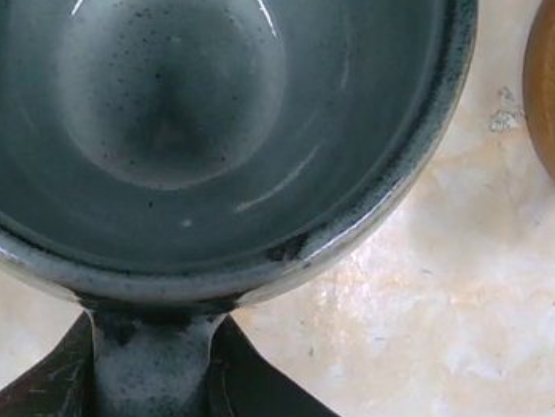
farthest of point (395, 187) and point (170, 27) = point (170, 27)
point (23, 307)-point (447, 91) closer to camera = point (447, 91)
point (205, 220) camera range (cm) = 11.9
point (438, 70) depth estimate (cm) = 9.1
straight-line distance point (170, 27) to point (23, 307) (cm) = 9.1
